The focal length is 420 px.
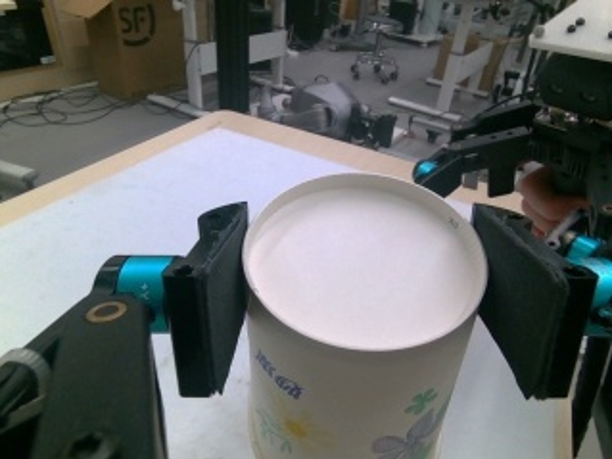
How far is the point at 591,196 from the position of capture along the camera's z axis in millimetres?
210

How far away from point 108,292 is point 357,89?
10.049 feet

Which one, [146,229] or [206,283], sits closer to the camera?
[206,283]

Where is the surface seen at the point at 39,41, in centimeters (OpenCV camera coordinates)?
(-148.5, -104.9, 236.9)

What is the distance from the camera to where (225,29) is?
1.301 m

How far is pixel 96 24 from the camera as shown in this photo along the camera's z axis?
7.397 ft

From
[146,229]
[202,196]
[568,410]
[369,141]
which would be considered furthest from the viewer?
[369,141]

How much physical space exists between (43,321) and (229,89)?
3.958ft

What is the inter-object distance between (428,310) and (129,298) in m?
0.054

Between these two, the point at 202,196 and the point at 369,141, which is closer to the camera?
the point at 202,196

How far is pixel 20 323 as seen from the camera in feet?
1.058

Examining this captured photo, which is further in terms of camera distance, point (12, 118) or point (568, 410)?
point (12, 118)

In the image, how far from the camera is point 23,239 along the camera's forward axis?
402 mm

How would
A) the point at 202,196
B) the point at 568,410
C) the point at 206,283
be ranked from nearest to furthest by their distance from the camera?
the point at 206,283 → the point at 568,410 → the point at 202,196

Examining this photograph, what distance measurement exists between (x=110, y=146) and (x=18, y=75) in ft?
2.901

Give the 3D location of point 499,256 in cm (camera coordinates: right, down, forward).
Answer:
(4.2, 0.6, 8.8)

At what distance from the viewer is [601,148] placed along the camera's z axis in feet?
0.741

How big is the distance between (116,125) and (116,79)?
0.433 m

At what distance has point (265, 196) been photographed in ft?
1.626

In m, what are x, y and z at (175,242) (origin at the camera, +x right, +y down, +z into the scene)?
(-0.128, 0.013, 0.415)

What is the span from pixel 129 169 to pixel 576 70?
476 mm

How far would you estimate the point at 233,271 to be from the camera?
0.086 metres

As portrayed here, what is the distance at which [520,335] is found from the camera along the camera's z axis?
0.078m
